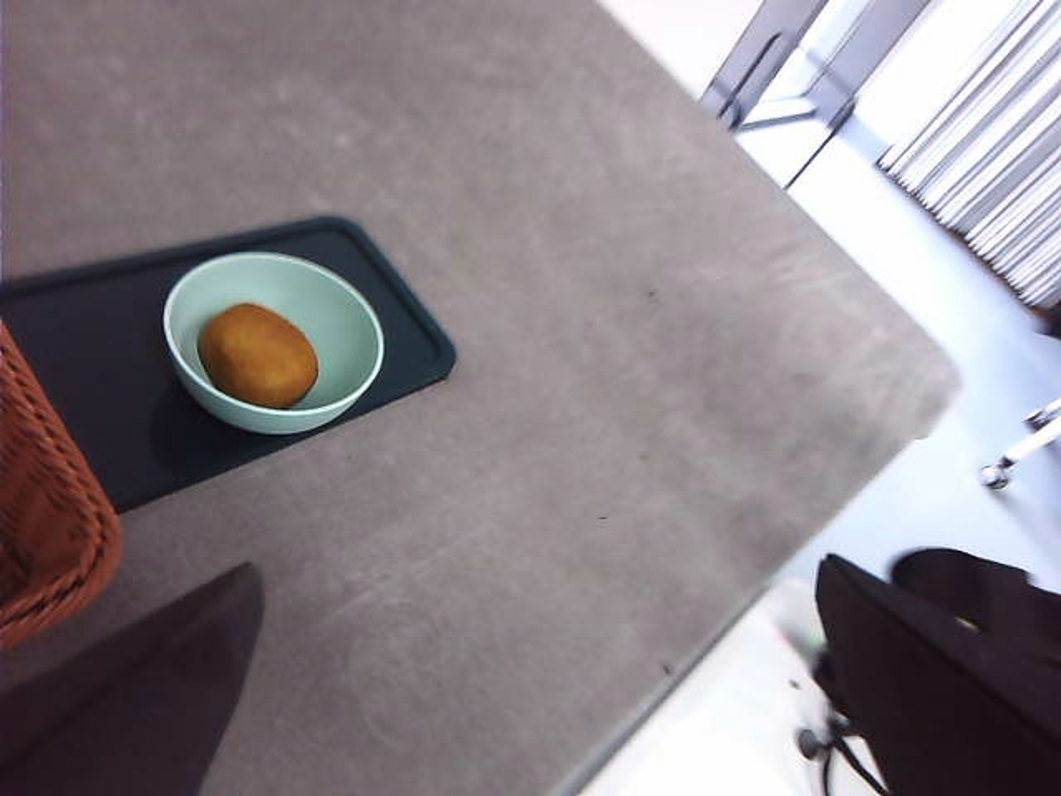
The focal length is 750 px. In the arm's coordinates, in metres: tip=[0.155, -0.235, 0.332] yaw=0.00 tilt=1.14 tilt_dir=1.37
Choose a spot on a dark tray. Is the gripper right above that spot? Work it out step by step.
Dark tray: pixel (87, 324)
Going straight down, the gripper lands: below the image
Gap right in the image ≈ -0.175 m
Gap up in the image ≈ 0.277 m
Image right, in the arm's axes = (cos(yaw), sin(yaw)) = (cos(0.00), sin(0.00)) = (1.000, 0.000)
Image up, in the arm's axes = (-sin(yaw), cos(yaw)) = (0.000, 1.000)
Move = gap right × image right + gap up × image up = -0.175 × (1.000, 0.000) + 0.277 × (0.000, 1.000) = (-0.175, 0.277) m
Target = tip + move = (0.155, -0.235) + (-0.175, 0.277) = (-0.020, 0.042) m
Length of the move = √((-0.175)² + 0.277²) = 0.328 m
Lined up (within 0.02 m)? 0.328 ≥ 0.02, so no
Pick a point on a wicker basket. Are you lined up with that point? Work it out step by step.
Wicker basket: pixel (60, 538)
Going straight down, the gripper lands: below the image
Gap right in the image ≈ -0.128 m
Gap up in the image ≈ 0.121 m
Image right, in the arm's axes = (cos(yaw), sin(yaw)) = (cos(0.00), sin(0.00)) = (1.000, 0.000)
Image up, in the arm's axes = (-sin(yaw), cos(yaw)) = (0.000, 1.000)
Move = gap right × image right + gap up × image up = -0.128 × (1.000, 0.000) + 0.121 × (0.000, 1.000) = (-0.128, 0.121) m
Target = tip + move = (0.155, -0.235) + (-0.128, 0.121) = (0.027, -0.114) m
Length of the move = √((-0.128)² + 0.121²) = 0.176 m
Lined up (within 0.02 m)? 0.176 ≥ 0.02, so no
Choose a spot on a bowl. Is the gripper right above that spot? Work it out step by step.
Bowl: pixel (295, 289)
Going straight down, the gripper lands: below the image
Gap right in the image ≈ -0.069 m
Gap up in the image ≈ 0.319 m
Image right, in the arm's axes = (cos(yaw), sin(yaw)) = (cos(0.00), sin(0.00)) = (1.000, 0.000)
Image up, in the arm's axes = (-sin(yaw), cos(yaw)) = (0.000, 1.000)
Move = gap right × image right + gap up × image up = -0.069 × (1.000, 0.000) + 0.319 × (0.000, 1.000) = (-0.069, 0.319) m
Target = tip + move = (0.155, -0.235) + (-0.069, 0.319) = (0.086, 0.084) m
Length of the move = √((-0.069)² + 0.319²) = 0.326 m
Lined up (within 0.02 m)? 0.326 ≥ 0.02, so no
